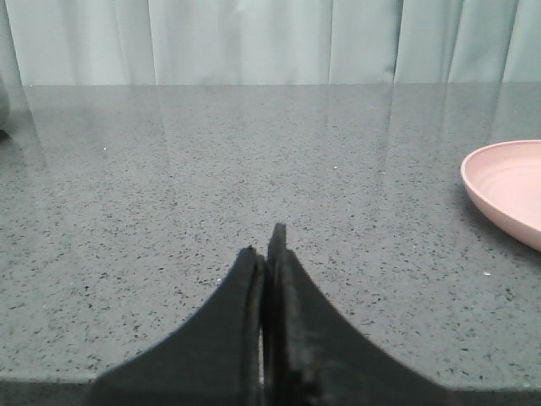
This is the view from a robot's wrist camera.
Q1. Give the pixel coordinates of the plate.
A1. (507, 190)

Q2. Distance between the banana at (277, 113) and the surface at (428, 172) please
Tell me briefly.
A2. No banana in view, so I can't say.

